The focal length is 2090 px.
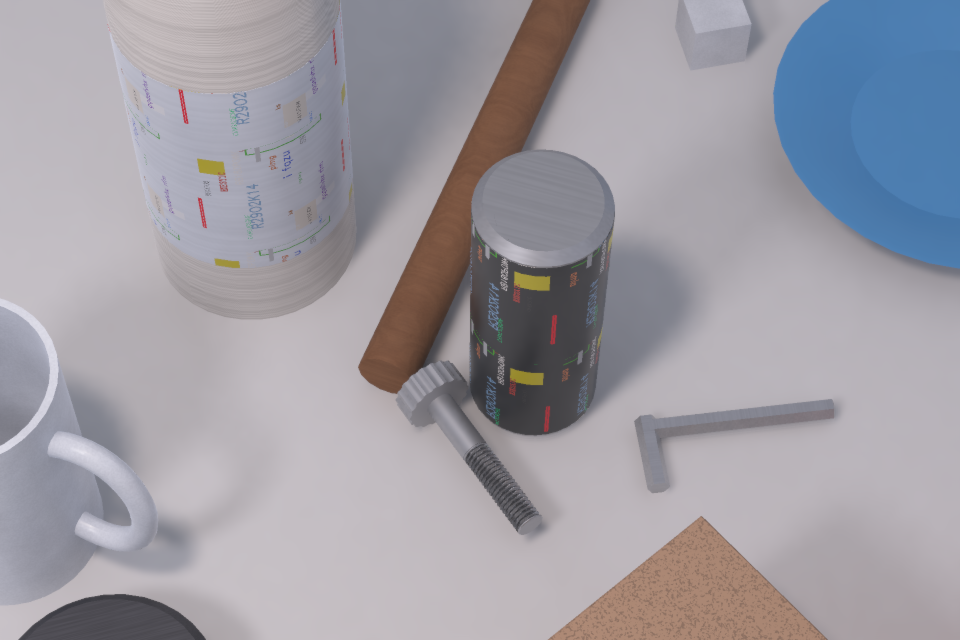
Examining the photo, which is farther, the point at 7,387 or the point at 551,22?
the point at 551,22

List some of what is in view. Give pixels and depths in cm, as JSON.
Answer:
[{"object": "can", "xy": [538, 289], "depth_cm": 77.1}, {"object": "cube", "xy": [713, 32], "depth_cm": 95.3}]

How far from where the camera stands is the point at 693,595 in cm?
72.6

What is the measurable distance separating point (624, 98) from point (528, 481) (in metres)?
0.205

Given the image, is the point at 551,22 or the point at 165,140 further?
the point at 551,22

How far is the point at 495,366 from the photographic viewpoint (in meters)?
0.828

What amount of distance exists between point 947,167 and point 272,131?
324 millimetres

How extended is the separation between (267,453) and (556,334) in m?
0.143

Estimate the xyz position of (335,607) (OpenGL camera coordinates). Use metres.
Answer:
(-0.057, -0.114, -0.827)

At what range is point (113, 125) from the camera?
953mm

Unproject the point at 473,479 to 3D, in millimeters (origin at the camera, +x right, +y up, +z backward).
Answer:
(-3, -65, -858)

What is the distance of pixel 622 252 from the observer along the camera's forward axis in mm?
919

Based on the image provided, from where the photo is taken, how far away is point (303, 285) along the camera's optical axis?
0.888 m

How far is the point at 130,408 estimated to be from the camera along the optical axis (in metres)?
0.874

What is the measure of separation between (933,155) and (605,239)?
24.3 cm

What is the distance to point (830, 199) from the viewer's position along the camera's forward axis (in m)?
0.913

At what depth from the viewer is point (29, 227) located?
3.027ft
